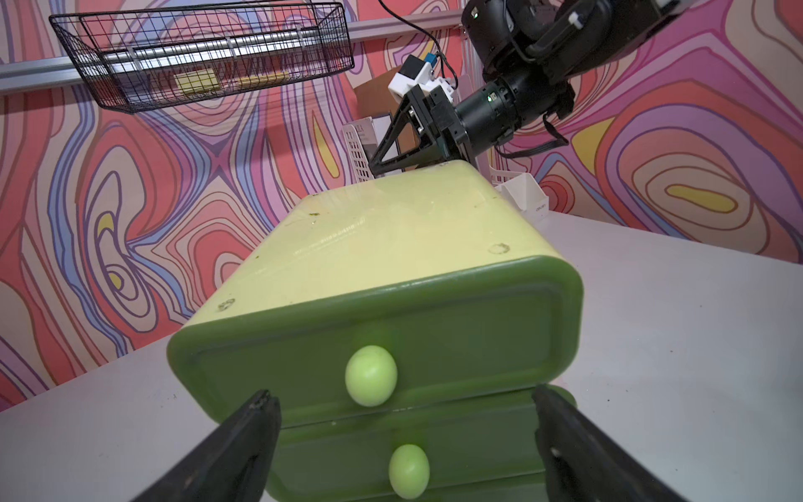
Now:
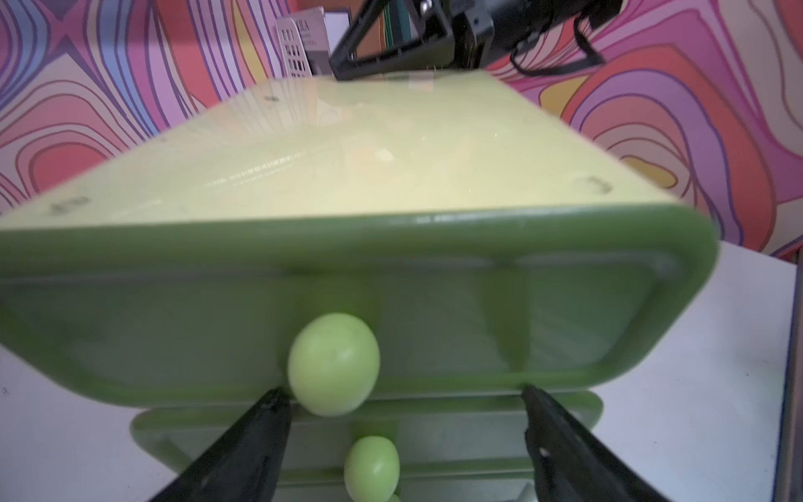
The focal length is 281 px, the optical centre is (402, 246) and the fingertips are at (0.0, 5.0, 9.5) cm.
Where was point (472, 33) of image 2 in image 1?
[454, 139]
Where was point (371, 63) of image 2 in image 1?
[392, 163]
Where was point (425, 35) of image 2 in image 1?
[421, 145]
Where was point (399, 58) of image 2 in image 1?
[408, 159]
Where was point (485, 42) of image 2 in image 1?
[465, 144]
